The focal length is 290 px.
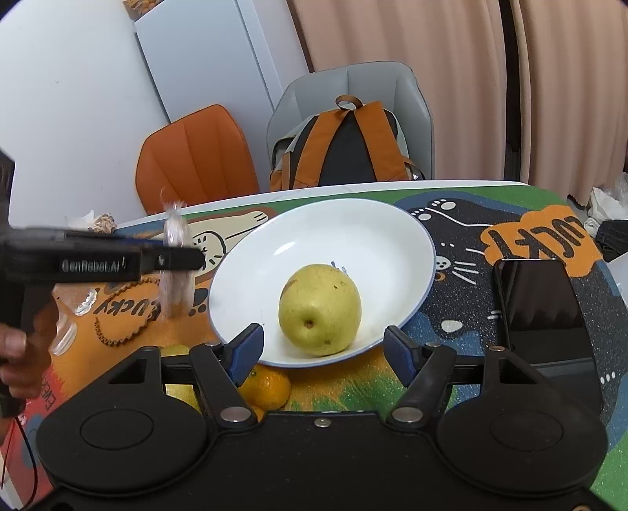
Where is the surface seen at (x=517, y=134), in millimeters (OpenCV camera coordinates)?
(1031, -662, 1191)

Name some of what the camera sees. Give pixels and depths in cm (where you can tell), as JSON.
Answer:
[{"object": "black phone", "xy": [542, 311], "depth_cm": 18.4}, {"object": "white plate", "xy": [353, 236], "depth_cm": 31.2}, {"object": "yellow fruit", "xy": [179, 389]}, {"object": "orange chair", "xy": [196, 157], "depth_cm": 101.0}, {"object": "backpack", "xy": [345, 146], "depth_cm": 64.4}, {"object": "yellow pear", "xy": [320, 311], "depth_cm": 18.3}]

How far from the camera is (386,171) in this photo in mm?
600

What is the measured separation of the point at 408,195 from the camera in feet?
1.241

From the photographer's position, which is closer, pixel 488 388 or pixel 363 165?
pixel 488 388

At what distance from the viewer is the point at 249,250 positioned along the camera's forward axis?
1.025ft

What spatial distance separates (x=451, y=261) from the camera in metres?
0.269

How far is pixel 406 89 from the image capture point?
1.997 feet

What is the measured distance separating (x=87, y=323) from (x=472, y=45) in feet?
5.350

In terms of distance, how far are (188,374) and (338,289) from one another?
12.5 centimetres

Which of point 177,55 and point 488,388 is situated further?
point 177,55

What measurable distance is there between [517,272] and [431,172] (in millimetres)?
486

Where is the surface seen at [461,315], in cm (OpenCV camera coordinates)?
(11.6, 4.6, 22.0)

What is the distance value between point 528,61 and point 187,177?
1613 mm

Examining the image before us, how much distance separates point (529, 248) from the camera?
0.248 m

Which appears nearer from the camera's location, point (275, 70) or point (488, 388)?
point (488, 388)

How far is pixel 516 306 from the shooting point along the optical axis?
7.73 inches

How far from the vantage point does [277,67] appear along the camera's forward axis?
34.72 inches
